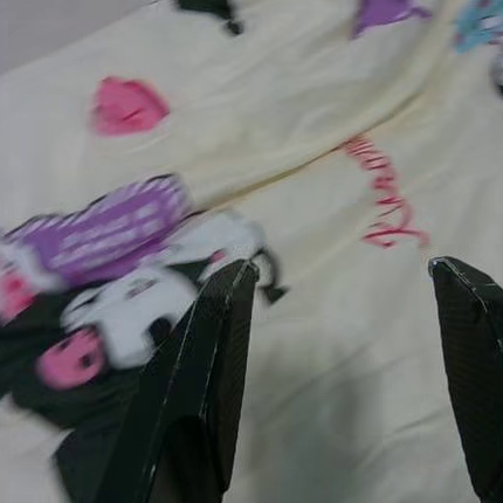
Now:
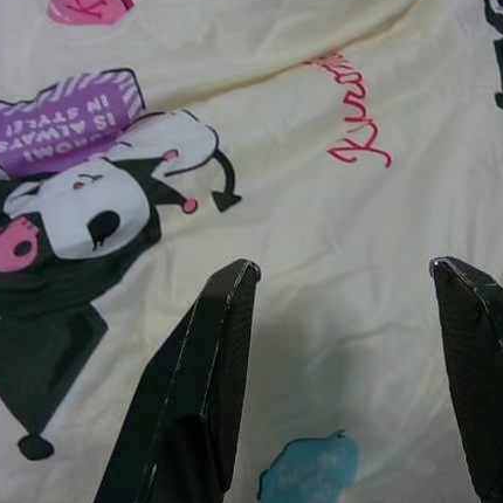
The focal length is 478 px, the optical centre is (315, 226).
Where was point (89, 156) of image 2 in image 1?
[139, 262]
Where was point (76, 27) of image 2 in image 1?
[118, 137]
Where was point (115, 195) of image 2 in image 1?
[170, 299]
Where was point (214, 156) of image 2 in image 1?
[262, 251]
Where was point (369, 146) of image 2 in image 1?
[403, 228]
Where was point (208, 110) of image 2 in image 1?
[248, 206]
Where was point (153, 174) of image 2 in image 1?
[204, 275]
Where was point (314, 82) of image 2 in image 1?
[344, 169]
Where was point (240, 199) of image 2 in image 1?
[286, 291]
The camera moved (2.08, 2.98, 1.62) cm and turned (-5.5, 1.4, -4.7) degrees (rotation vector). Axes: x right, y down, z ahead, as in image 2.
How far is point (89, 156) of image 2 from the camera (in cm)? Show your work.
Same point in image 1: (139, 262)
Lens distortion: small
Corrected for the turn = (139, 262) rotated by (5.5, -1.4, 4.7) degrees = (125, 201)
Shift in y = 201 - 156 = 45 px
Pixels from centre = 201 - 226 = -25 px
Depth = (focal length · move down - pixels from centre · move ahead) / shift = (478 · 2.98 - (-25) · 1.62) / 45 = (1424.44 - (-40.5)) / 45 = 1464.94 / 45 = 32.6 cm
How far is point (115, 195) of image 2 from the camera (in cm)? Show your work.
Same point in image 1: (170, 299)
Lens distortion: small
Corrected for the turn = (170, 299) rotated by (5.5, -1.4, 4.7) degrees = (155, 240)
Shift in y = 240 - 195 = 45 px
Pixels from centre = 240 - 226 = 14 px
Depth = (focal length · move down - pixels from centre · move ahead) / shift = (478 · 2.98 - 14 · 1.62) / 45 = (1424.44 - 22.68) / 45 = 1401.76 / 45 = 31.2 cm
